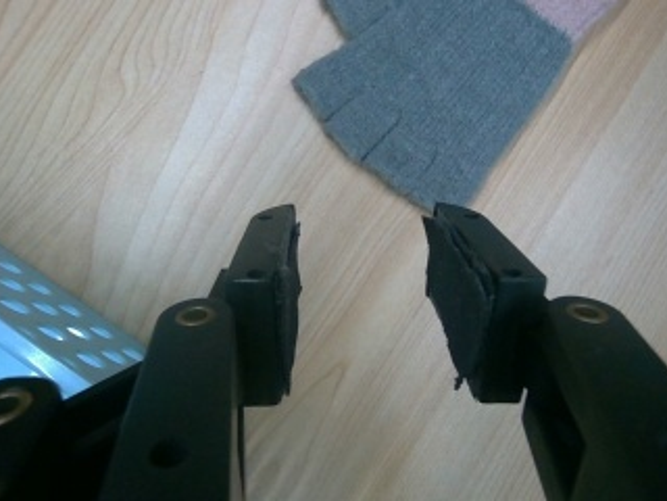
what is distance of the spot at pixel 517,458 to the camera 18.4 cm.
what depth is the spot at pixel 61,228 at 19.8 cm.
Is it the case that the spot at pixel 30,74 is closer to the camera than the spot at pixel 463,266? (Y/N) N.
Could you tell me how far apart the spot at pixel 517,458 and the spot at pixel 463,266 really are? 13.6 cm.
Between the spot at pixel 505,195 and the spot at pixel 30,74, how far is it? 22.4 cm.
